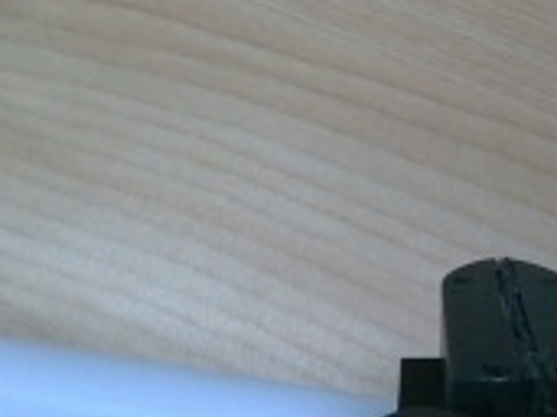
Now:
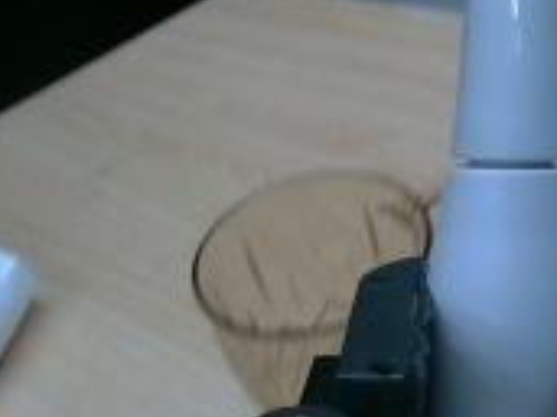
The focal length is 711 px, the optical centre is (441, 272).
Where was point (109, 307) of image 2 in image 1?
out of view
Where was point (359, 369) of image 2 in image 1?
on the gripper
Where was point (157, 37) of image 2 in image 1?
out of view
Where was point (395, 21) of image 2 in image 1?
out of view
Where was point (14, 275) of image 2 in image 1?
out of view
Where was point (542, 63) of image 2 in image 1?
out of view
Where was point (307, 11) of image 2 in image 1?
out of view
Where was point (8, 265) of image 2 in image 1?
out of view
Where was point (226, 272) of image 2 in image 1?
out of view
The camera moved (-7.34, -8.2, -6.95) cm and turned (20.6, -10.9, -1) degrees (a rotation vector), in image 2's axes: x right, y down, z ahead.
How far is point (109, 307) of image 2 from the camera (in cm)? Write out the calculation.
Same point in image 1: out of view, so can't triangulate
Depth by eye ≈ 36.4 cm
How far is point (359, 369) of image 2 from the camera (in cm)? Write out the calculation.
Same point in image 1: it moves with the camera, so can't triangulate
Depth by eye ≈ 7.5 cm
